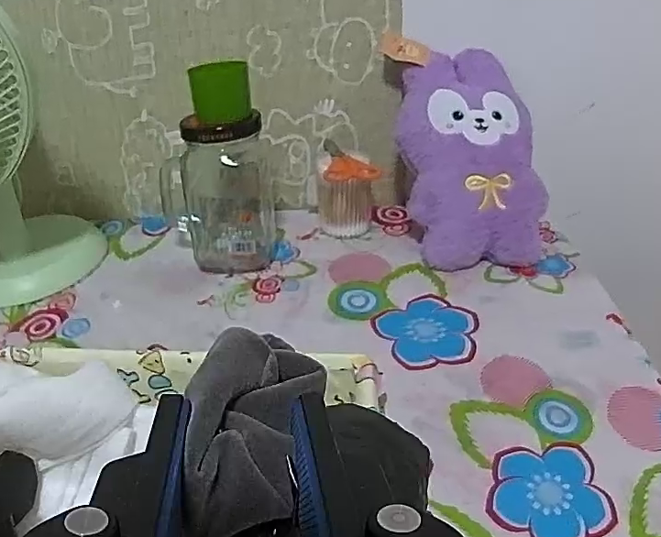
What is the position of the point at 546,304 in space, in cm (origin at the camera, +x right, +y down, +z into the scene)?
(18.4, 3.0, 45.4)

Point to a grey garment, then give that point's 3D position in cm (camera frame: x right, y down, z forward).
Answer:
(243, 431), at (-1.7, 3.3, 11.0)

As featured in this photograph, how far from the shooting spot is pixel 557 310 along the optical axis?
44.9 centimetres

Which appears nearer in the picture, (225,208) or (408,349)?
(408,349)

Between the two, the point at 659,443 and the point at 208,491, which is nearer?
the point at 208,491

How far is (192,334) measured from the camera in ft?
1.431

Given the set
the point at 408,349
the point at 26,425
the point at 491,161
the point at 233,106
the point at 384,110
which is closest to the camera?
the point at 26,425

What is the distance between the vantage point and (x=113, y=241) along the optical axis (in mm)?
579

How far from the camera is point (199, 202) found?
0.473m

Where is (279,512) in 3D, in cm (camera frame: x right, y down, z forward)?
(-0.9, 4.7, 10.2)

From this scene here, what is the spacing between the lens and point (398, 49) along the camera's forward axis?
0.537m

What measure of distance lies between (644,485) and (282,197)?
47.1cm

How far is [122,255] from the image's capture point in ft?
1.811

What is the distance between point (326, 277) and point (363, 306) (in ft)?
0.188

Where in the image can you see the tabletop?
(565, 403)

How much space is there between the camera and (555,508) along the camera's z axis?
0.927 ft

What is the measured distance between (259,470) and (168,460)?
2.1 centimetres

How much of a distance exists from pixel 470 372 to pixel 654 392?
0.143 meters

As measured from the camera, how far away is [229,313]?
0.457 meters
